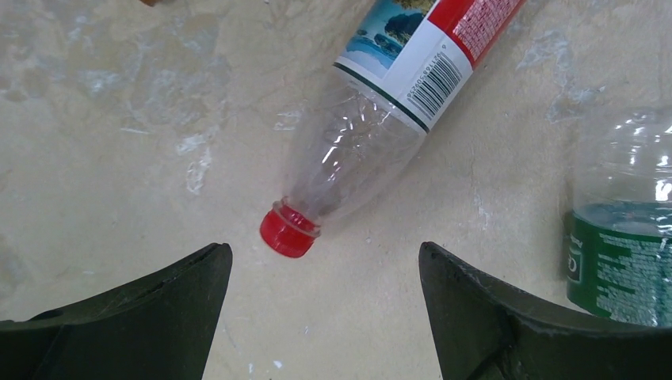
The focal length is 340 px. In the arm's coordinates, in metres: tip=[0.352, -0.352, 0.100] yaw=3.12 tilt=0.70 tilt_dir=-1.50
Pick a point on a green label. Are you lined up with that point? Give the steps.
Green label: at (619, 261)
Going straight down, the gripper lands at: (334, 222)
Offset right in the picture ≈ 0.149 m
Offset up in the picture ≈ -0.015 m
Picture right, in the arm's axes = (cos(yaw), sin(yaw)) = (cos(3.12), sin(3.12)) = (-1.000, 0.022)
Picture up, in the arm's axes = (-sin(yaw), cos(yaw)) = (-0.022, -1.000)
Move = offset right × picture right + offset up × picture up = 0.149 × (-1.000, 0.022) + (-0.015) × (-0.022, -1.000) = (-0.149, 0.018) m
Goal = tip + move = (0.352, -0.352) + (-0.149, 0.018) = (0.203, -0.334) m
Distance to move = √((-0.149)² + 0.018²) = 0.150 m
Lined up (within 0.02 m)? 0.150 ≥ 0.02, so no
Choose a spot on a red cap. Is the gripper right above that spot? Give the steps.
Red cap: at (290, 233)
Going straight down, the gripper lands at: (334, 222)
Offset right in the picture ≈ -0.023 m
Offset up in the picture ≈ -0.004 m
Picture right, in the arm's axes = (cos(yaw), sin(yaw)) = (cos(3.12), sin(3.12)) = (-1.000, 0.022)
Picture up, in the arm's axes = (-sin(yaw), cos(yaw)) = (-0.022, -1.000)
Move = offset right × picture right + offset up × picture up = -0.023 × (-1.000, 0.022) + (-0.004) × (-0.022, -1.000) = (0.023, 0.003) m
Goal = tip + move = (0.352, -0.352) + (0.023, 0.003) = (0.375, -0.349) m
Distance to move = √(0.023² + 0.003²) = 0.023 m
Lined up (within 0.02 m)? 0.023 ≥ 0.02, so no
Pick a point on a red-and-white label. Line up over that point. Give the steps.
Red-and-white label: at (421, 43)
Going straight down, the gripper lands at: (334, 222)
Offset right in the picture ≈ 0.041 m
Offset up in the picture ≈ 0.089 m
Picture right, in the arm's axes = (cos(yaw), sin(yaw)) = (cos(3.12), sin(3.12)) = (-1.000, 0.022)
Picture up, in the arm's axes = (-sin(yaw), cos(yaw)) = (-0.022, -1.000)
Move = offset right × picture right + offset up × picture up = 0.041 × (-1.000, 0.022) + 0.089 × (-0.022, -1.000) = (-0.043, -0.088) m
Goal = tip + move = (0.352, -0.352) + (-0.043, -0.088) = (0.309, -0.440) m
Distance to move = √((-0.043)² + (-0.088)²) = 0.098 m
Lined up before moving (within 0.02 m)? 0.098 ≥ 0.02, so no
